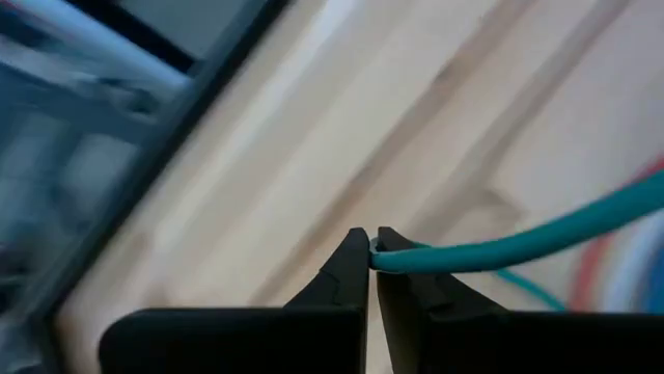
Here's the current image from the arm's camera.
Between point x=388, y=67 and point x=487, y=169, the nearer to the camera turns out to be point x=487, y=169.
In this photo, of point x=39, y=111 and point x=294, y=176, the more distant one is point x=39, y=111.
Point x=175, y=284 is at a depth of 10 in.
